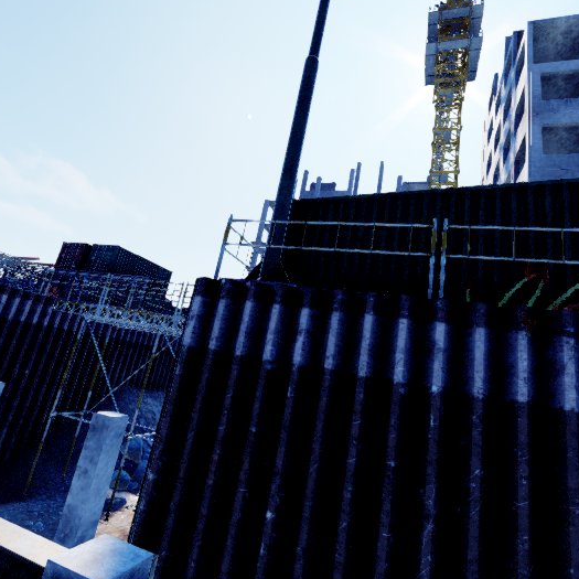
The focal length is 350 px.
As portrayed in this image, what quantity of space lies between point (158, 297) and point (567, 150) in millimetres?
31348

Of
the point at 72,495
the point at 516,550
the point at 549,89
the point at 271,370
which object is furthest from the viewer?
the point at 549,89

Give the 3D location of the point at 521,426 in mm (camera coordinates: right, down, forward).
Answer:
(2823, 1658, 4279)

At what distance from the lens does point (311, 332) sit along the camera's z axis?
18.2 ft

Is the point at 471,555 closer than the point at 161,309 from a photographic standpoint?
Yes

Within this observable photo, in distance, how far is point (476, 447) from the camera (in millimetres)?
4378

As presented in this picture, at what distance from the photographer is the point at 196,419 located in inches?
224

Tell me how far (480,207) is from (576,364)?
3217 millimetres

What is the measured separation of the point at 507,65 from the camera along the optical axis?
29.7m

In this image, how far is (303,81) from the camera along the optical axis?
25.9ft

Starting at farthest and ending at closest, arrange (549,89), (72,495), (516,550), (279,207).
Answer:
(549,89), (72,495), (279,207), (516,550)

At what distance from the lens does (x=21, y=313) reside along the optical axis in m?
15.4

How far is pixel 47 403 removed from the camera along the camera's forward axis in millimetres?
16888

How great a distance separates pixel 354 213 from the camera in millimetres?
7582

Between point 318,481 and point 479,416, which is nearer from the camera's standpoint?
point 479,416

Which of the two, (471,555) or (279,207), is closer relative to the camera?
(471,555)

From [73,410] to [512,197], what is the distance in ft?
67.0

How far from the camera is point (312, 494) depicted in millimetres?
4860

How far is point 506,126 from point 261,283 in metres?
31.2

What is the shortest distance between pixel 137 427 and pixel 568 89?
34.7 meters

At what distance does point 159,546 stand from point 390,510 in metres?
3.43

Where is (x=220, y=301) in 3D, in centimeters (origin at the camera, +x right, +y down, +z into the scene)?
(-119, 20, 615)

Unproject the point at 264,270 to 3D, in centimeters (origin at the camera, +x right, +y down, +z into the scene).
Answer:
(-48, -37, 686)
